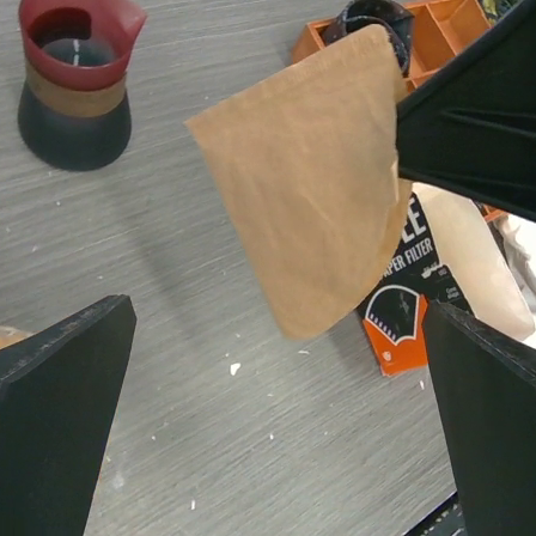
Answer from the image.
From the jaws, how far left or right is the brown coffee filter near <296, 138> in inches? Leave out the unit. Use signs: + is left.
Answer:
-0.3
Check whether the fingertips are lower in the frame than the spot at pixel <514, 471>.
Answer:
no
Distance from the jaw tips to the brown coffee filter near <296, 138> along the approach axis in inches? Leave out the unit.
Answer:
3.0
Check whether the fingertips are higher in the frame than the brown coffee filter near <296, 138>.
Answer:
no
